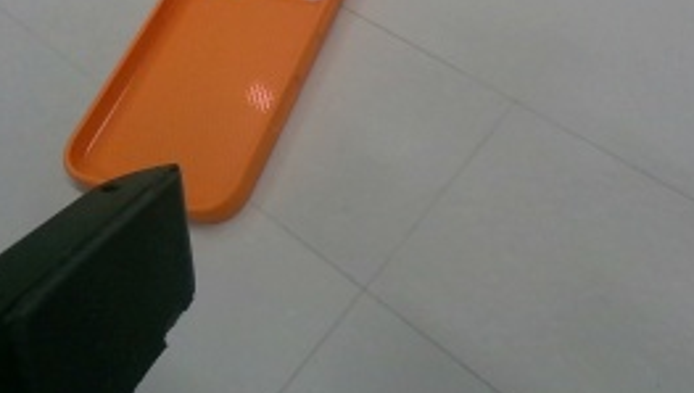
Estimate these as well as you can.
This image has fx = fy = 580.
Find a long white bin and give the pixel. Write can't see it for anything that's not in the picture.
can't see it

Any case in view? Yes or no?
Yes

